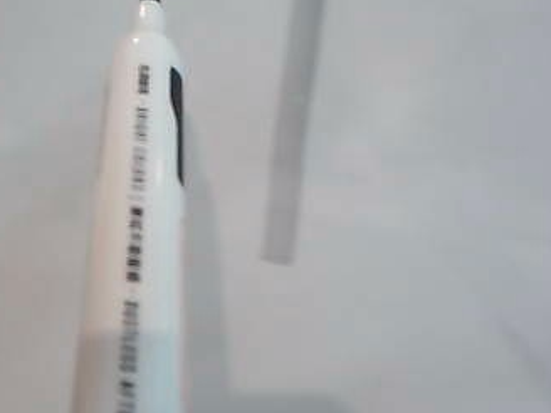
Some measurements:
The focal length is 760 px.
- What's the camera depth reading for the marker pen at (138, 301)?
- It's about 10.0 centimeters away.
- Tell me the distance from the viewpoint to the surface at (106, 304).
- 9.8 centimeters or so.
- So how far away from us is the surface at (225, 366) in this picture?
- It's 25.8 centimeters away.
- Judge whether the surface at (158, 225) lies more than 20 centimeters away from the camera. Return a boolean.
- False
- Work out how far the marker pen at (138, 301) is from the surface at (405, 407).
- About 15.3 centimeters apart.
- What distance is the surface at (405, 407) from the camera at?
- Somewhere near 23.4 centimeters.
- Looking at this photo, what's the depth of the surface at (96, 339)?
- It's roughly 9.6 centimeters from the lens.
